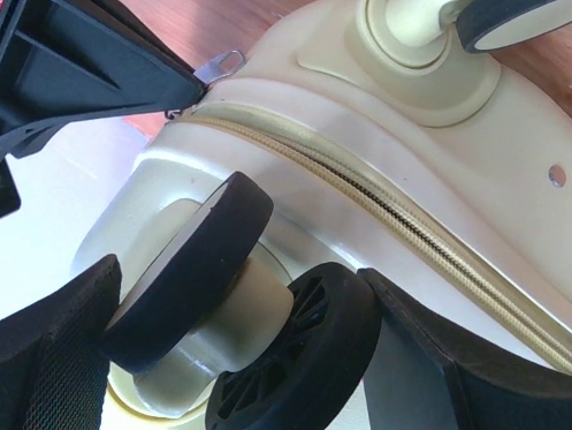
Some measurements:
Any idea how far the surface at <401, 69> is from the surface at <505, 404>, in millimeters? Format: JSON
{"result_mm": 179}
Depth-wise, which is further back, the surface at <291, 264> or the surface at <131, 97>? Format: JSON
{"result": "surface at <131, 97>"}
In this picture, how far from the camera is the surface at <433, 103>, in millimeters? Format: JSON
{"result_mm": 231}
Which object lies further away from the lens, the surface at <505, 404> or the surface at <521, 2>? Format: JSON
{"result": "surface at <521, 2>"}
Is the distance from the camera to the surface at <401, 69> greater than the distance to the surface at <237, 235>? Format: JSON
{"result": true}
